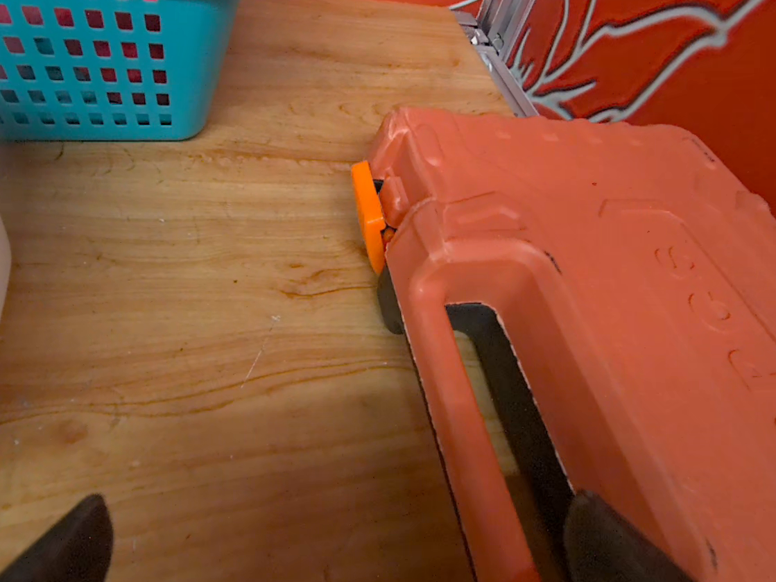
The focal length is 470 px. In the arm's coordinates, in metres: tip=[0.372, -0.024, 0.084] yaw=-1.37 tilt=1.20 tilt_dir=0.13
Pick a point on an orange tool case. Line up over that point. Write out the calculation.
Orange tool case: pixel (704, 393)
Going straight down, the gripper lands at: (302, 581)
Offset right in the picture: about 0.120 m
Offset up in the picture: about 0.042 m
Picture right, in the arm's axes = (cos(yaw), sin(yaw)) = (cos(-1.37), sin(-1.37)) = (0.199, -0.980)
Picture up, in the arm's axes = (-sin(yaw), cos(yaw)) = (0.980, 0.199)
Move = offset right * picture right + offset up * picture up = 0.120 * (0.199, -0.980) + 0.042 * (0.980, 0.199) = (0.065, -0.109) m
Target = tip + move = (0.372, -0.024) + (0.065, -0.109) = (0.437, -0.133) m
Length of the move = sqrt(0.065^2 + (-0.109)^2) = 0.127 m
Lined up to begin with (within 0.02 m)? 0.127 >= 0.02, so no
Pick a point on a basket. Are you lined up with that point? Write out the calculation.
Basket: pixel (80, 26)
Going straight down, the gripper lands at: (302, 581)
Offset right in the picture: about -0.106 m
Offset up in the picture: about 0.156 m
Picture right, in the arm's axes = (cos(yaw), sin(yaw)) = (cos(-1.37), sin(-1.37)) = (0.199, -0.980)
Picture up, in the arm's axes = (-sin(yaw), cos(yaw)) = (0.980, 0.199)
Move = offset right * picture right + offset up * picture up = -0.106 * (0.199, -0.980) + 0.156 * (0.980, 0.199) = (0.132, 0.135) m
Target = tip + move = (0.372, -0.024) + (0.132, 0.135) = (0.504, 0.111) m
Length of the move = sqrt(0.132^2 + 0.135^2) = 0.189 m
Lined up (within 0.02 m)? 0.189 >= 0.02, so no
